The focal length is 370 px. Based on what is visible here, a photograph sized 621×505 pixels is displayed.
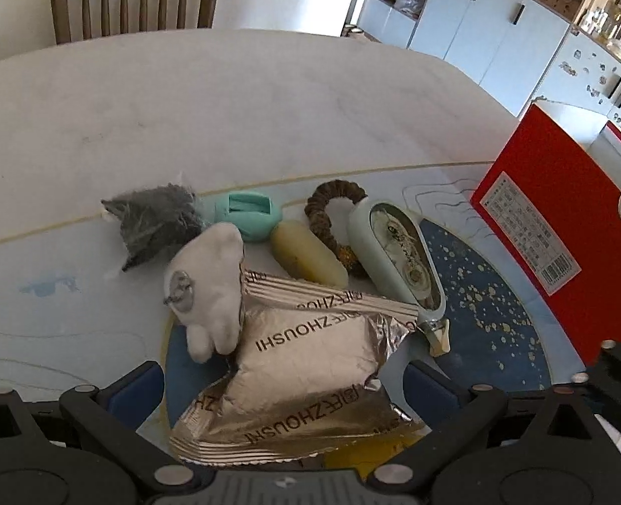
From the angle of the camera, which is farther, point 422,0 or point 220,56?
point 422,0

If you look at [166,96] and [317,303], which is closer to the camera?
[317,303]

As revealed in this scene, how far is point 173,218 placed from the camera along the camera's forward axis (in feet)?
0.586

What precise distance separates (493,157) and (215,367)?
36.7cm

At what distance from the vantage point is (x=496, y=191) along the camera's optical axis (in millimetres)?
274

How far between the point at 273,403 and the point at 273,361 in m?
0.016

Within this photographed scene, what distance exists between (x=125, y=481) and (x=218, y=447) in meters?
0.072

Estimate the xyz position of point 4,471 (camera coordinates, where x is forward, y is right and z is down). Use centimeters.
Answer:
(4.2, -5.6, 4.0)

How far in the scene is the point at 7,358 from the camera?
131 mm

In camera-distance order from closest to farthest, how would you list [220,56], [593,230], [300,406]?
[300,406] < [593,230] < [220,56]

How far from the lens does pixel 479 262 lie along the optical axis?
25.9 cm

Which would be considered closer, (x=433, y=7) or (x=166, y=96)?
(x=166, y=96)

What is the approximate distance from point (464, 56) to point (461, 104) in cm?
195.9

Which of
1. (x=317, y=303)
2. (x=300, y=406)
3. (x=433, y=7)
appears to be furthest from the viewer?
(x=433, y=7)

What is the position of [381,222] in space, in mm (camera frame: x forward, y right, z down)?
(214, 41, -18)

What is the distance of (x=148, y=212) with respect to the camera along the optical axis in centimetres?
17.6

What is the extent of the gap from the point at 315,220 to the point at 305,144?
0.092m

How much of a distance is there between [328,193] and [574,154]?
179mm

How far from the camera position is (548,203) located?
23.6 centimetres

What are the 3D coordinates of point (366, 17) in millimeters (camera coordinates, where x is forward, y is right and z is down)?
(2511, 467, -1857)

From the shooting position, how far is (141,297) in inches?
6.82

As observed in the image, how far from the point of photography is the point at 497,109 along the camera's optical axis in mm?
487

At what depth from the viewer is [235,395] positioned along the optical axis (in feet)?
0.401
